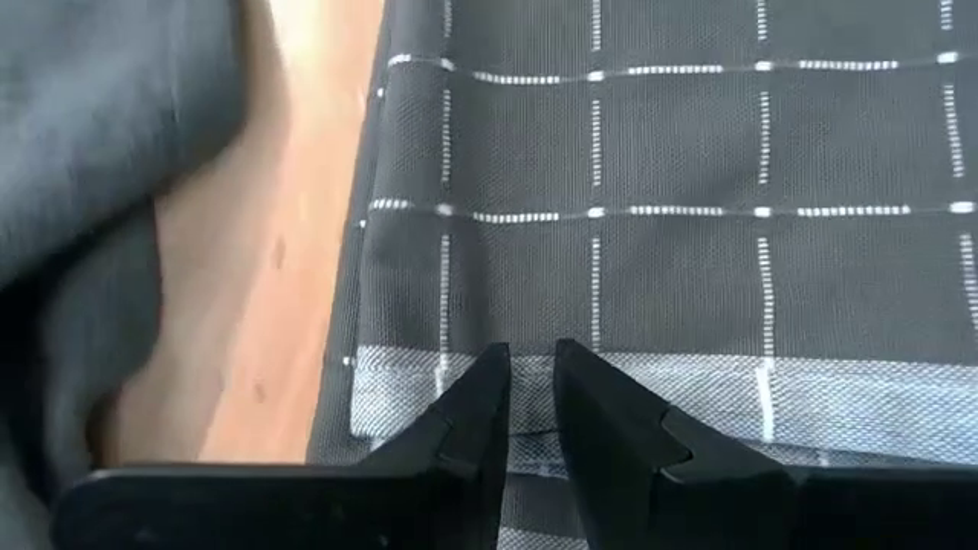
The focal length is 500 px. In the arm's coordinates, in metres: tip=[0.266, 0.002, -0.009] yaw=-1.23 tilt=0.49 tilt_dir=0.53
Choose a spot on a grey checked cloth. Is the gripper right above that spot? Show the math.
Grey checked cloth: pixel (663, 185)
Going straight down, the gripper lands at: (538, 365)
Error right in the image ≈ 0.027 m
Error up in the image ≈ 0.038 m
Image right, in the arm's axes = (cos(yaw), sin(yaw)) = (cos(-1.23), sin(-1.23)) = (0.334, -0.942)
Image up, in the arm's axes = (-sin(yaw), cos(yaw)) = (0.942, 0.334)
Move = error right × image right + error up × image up = 0.027 × (0.334, -0.942) + 0.038 × (0.942, 0.334) = (0.045, -0.013) m
New position = tip + move = (0.266, 0.002) + (0.045, -0.013) = (0.311, -0.011) m
Length of the move = √(0.045² + (-0.013)²) = 0.047 m
Lined up (within 0.02 m)? 0.047 ≥ 0.02, so no
